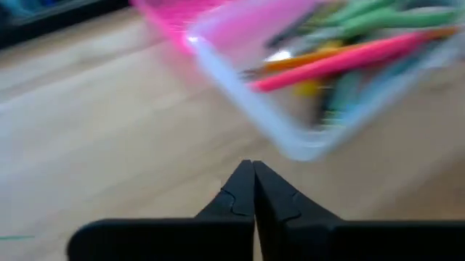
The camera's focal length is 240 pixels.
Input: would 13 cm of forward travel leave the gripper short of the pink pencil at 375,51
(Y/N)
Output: N
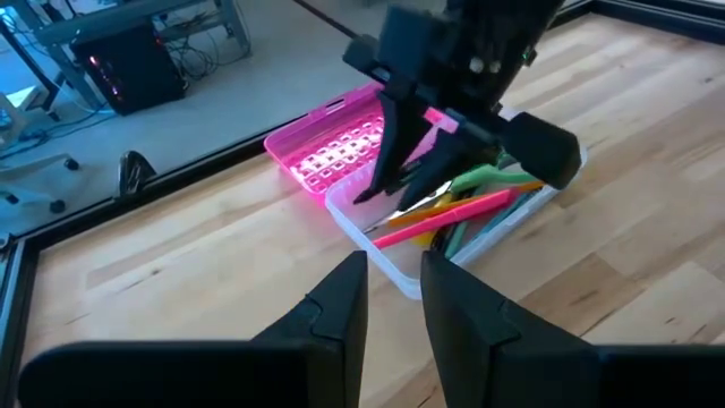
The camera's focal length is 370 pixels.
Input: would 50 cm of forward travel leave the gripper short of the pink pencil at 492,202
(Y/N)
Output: N
